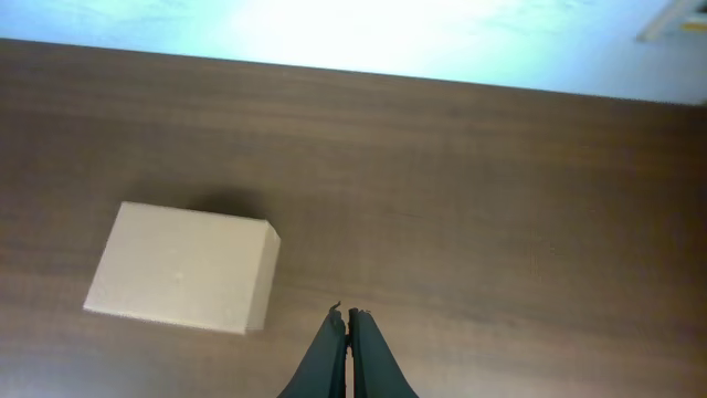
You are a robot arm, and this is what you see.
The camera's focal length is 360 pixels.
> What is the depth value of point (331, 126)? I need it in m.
approximately 0.634 meters
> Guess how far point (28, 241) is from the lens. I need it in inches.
approximately 21.7 inches
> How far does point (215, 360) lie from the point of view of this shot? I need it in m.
approximately 0.494 meters
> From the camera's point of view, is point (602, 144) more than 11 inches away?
yes
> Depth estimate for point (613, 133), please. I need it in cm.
approximately 63.8 centimeters
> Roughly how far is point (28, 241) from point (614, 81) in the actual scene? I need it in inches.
approximately 39.8 inches
